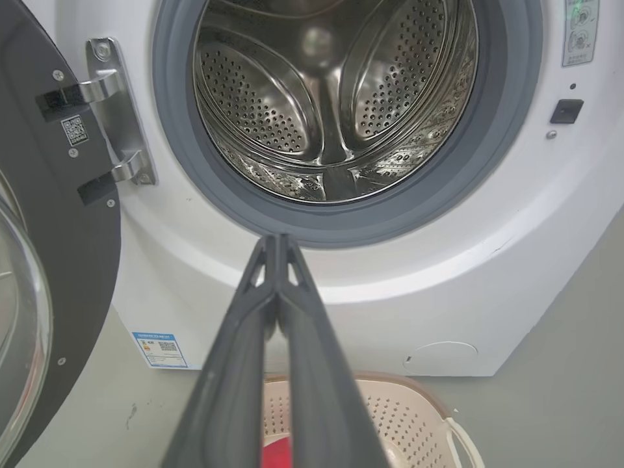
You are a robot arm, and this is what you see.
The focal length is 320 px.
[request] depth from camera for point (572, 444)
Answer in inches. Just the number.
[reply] 21
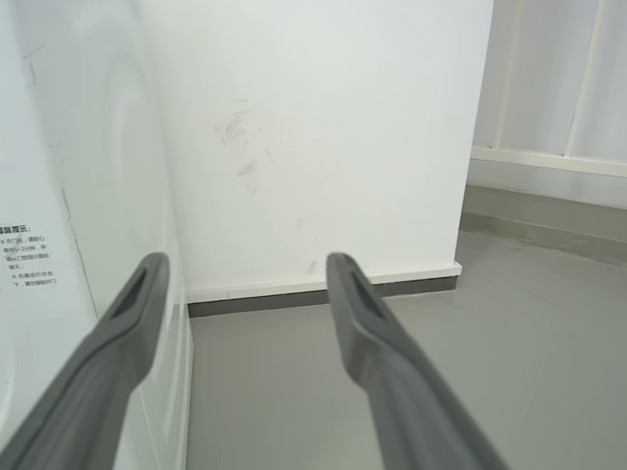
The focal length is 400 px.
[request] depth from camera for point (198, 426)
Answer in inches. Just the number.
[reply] 28
